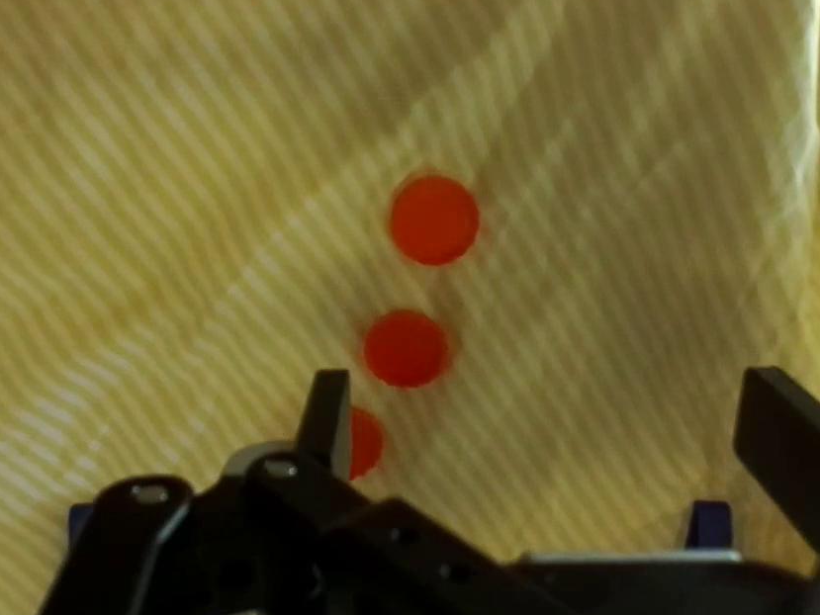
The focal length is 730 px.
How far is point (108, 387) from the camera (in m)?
0.268
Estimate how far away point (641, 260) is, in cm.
25.9
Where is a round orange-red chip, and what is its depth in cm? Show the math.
Location: (433, 222)
Edge pixels: (434, 175), (434, 265)
Span in pixels = 265 - 175 = 90 px
Real span ≈ 3.2 cm
Distance = focal length * real span / span in pixels = 730 * 3.2 / 90 = 26.0 cm
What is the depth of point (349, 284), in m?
0.262
